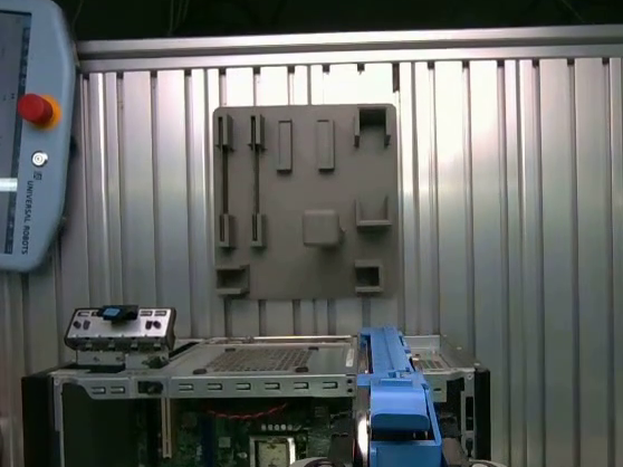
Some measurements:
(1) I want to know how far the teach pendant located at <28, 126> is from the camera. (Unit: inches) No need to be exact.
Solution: About 19 inches.
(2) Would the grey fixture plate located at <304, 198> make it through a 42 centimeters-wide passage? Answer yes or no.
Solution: Yes.
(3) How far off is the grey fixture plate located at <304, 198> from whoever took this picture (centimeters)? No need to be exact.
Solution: About 50 centimeters.
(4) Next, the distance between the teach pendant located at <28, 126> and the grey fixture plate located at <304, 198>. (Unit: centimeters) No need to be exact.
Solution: About 31 centimeters.
